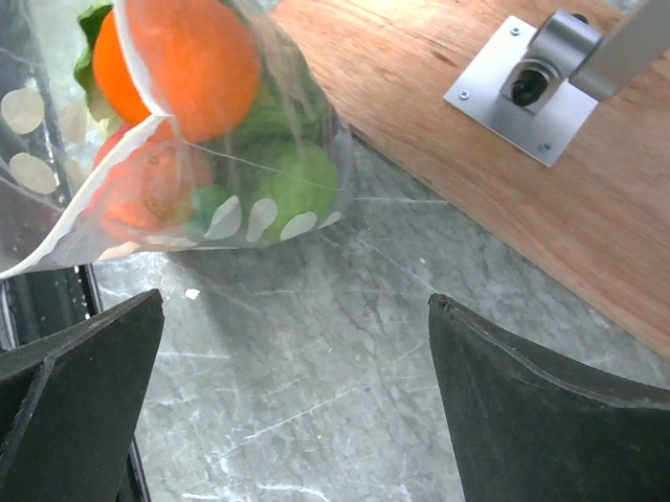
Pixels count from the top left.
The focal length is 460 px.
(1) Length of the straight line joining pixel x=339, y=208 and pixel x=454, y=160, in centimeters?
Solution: 10.0 centimeters
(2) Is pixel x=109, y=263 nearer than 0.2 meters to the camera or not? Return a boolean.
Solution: false
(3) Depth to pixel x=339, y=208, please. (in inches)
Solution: 13.6 inches
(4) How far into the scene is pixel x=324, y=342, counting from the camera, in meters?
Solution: 0.343 meters
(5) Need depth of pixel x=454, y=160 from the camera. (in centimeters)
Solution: 36.2 centimeters
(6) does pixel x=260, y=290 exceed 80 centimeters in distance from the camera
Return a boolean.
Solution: false
